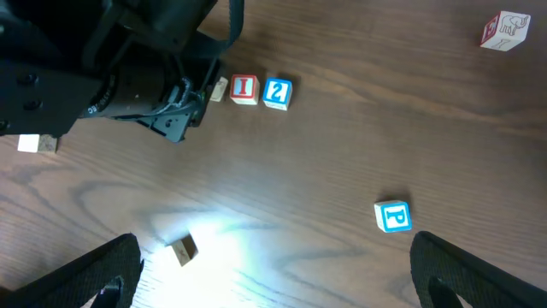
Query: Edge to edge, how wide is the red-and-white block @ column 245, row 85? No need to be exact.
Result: It measures about 35 mm.
